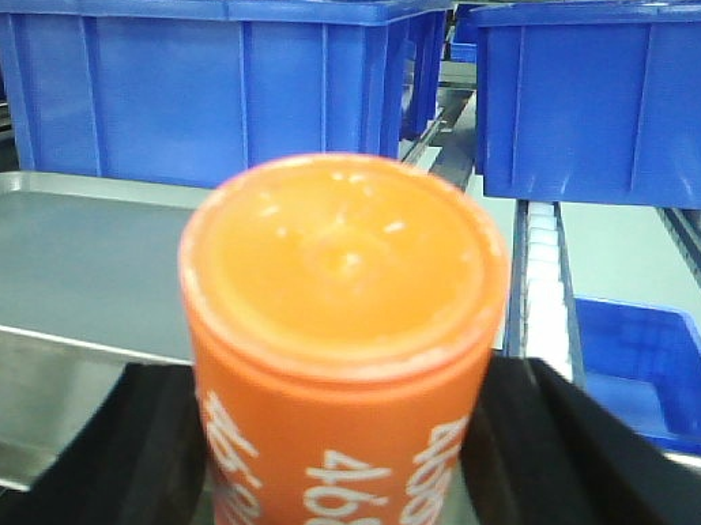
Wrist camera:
Give a pixel on an orange capacitor, and its distance along the optical axis in m.
(346, 272), 0.090 m
does the grey metal tray at pixel (27, 246) exceed 1 m in distance from the camera
No
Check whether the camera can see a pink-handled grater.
No
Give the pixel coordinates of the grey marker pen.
I can't find the grey marker pen in this picture.
